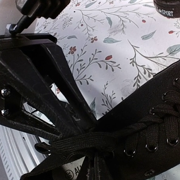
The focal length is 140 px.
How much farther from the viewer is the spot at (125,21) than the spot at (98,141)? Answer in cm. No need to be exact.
12

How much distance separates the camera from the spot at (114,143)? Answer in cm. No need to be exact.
9

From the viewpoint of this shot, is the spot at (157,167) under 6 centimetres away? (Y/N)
N

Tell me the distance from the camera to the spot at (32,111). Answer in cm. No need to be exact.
25

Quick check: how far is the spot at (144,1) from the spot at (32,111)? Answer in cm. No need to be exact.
30

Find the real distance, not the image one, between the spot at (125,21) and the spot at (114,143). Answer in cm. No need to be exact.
20

